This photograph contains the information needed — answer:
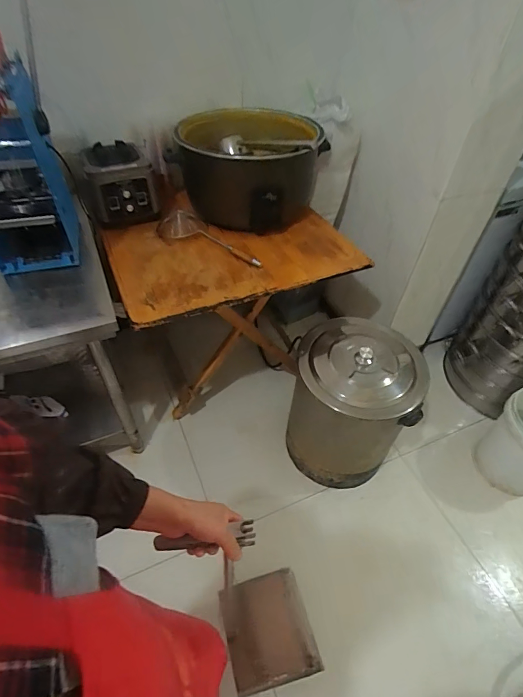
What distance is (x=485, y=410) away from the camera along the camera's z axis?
5.655 feet

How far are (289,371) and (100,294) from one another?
0.91 m

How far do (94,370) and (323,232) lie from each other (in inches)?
35.61

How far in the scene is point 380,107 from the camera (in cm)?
122.9

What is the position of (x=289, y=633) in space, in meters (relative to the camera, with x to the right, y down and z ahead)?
(0.072, 0.725, 1.001)

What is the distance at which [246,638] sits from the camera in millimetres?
972

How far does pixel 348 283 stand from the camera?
1.77m

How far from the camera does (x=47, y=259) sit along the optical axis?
1070mm

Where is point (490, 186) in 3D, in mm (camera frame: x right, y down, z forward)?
(741, -525, 1272)

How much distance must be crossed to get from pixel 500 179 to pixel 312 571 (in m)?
1.42

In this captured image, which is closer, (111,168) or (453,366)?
(111,168)

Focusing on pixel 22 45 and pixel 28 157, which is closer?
pixel 28 157

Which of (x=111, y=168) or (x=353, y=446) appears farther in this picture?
(x=353, y=446)

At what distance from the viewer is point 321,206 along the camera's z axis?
1.66 meters

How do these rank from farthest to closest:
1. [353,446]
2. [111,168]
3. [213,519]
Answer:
[353,446] → [111,168] → [213,519]

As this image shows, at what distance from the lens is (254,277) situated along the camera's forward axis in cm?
116.1

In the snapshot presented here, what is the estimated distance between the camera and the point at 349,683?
1129 mm

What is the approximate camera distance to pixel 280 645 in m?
0.98

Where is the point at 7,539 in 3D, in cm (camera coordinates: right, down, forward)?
(-12.6, 9.5, 19.6)

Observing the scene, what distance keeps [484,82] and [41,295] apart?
4.212 ft

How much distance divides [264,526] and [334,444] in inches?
14.60

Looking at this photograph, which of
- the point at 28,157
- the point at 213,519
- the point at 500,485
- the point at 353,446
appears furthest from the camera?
the point at 500,485

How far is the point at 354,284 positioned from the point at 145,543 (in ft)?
4.25
